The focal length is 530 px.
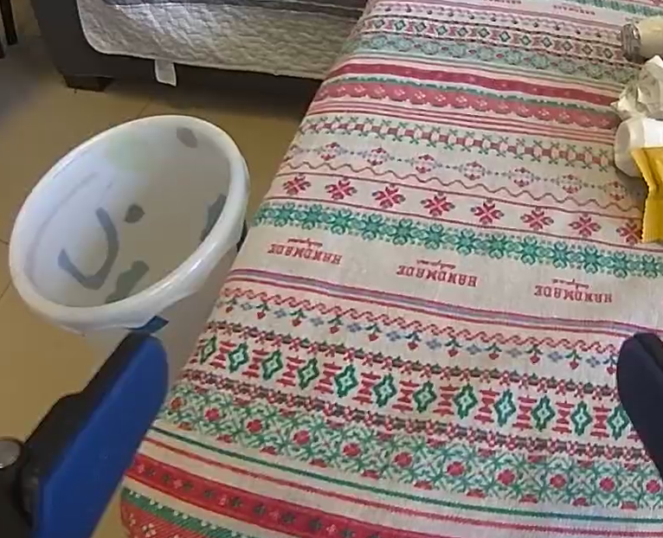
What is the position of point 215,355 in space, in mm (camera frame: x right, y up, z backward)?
(-57, -43, -254)

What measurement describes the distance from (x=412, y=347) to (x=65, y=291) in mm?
285

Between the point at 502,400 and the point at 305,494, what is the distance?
0.303 ft

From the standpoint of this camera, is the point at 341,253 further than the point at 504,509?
Yes

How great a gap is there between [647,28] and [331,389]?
358mm

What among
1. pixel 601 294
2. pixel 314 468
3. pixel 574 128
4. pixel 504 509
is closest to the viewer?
pixel 504 509

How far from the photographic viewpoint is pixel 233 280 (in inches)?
11.13

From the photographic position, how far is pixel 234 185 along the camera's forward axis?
13.11 inches

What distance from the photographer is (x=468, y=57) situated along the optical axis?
0.373m

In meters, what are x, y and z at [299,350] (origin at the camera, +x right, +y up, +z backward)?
(-0.015, -0.038, -0.249)

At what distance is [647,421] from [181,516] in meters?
0.190

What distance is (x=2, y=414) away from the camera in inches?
23.11

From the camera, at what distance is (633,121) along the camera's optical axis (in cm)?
26.8

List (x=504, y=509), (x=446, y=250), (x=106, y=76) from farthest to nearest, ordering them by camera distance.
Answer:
(x=106, y=76), (x=446, y=250), (x=504, y=509)

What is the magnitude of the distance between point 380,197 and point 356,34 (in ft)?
0.634

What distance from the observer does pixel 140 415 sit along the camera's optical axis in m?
0.100

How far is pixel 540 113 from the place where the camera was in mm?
329

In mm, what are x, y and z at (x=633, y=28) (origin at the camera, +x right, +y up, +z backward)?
(233, 182, -334)

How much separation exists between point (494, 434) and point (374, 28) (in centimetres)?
33.6

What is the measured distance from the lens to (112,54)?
0.823 m

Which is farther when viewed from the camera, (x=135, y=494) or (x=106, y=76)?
(x=106, y=76)

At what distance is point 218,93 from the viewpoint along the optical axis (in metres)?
0.909

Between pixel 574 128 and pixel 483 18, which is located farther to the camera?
pixel 483 18
